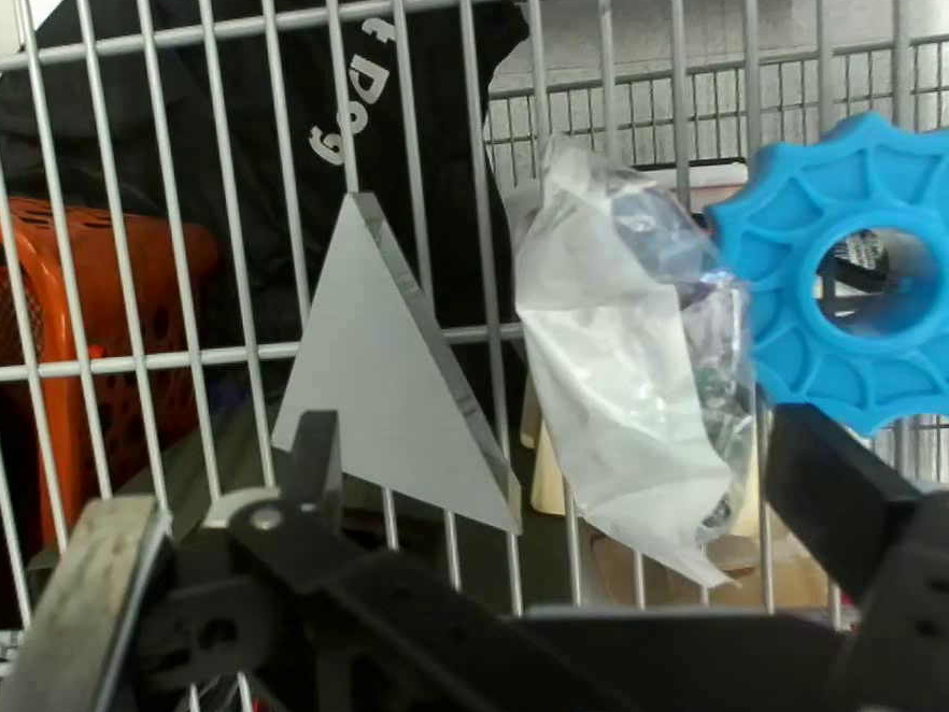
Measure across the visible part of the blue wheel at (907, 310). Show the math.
True size ≈ 8.0 cm
Endpoints: (850, 118), (939, 415)
Apparent size = √((939 - 850)² + (415 - 118)²) = 310 px
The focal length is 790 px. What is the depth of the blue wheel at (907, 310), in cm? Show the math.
Depth = focal length · true size / apparent size = 790 · 8.0 / 310 = 20.4 cm
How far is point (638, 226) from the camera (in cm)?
17.9
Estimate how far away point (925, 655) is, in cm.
7.9
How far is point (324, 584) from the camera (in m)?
0.092
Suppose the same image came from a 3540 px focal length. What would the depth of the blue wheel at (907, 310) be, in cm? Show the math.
Depth = focal length · true size / apparent size = 3540 · 8.0 / 310 = 91.4 cm
